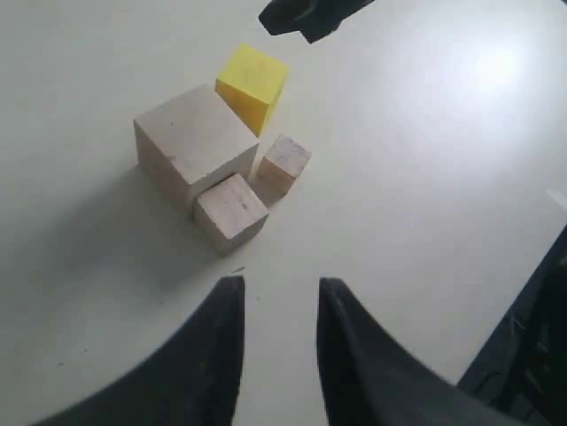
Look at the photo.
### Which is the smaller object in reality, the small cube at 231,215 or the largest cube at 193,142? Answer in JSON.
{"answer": "small cube"}

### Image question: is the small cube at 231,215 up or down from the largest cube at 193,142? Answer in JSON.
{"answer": "down"}

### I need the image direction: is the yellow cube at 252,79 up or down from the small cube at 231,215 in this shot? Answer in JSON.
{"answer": "up"}

